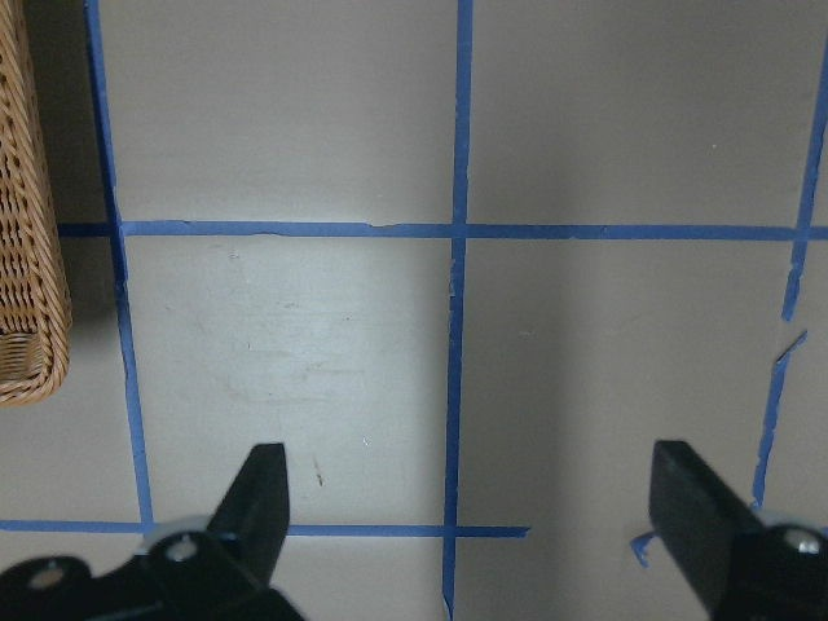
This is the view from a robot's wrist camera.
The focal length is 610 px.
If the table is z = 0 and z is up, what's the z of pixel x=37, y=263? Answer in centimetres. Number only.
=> 5.7
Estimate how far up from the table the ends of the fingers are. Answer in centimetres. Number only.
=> 27.4
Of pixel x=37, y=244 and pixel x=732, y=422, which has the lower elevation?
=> pixel x=732, y=422
